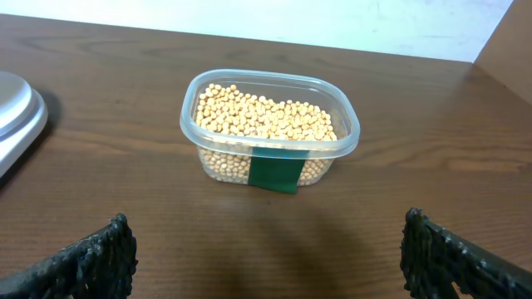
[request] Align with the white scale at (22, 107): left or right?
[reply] left
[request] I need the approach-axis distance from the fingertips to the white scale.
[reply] 18.1 cm
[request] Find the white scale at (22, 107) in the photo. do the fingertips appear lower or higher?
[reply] lower
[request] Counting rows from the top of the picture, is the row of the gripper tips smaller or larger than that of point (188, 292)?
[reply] smaller
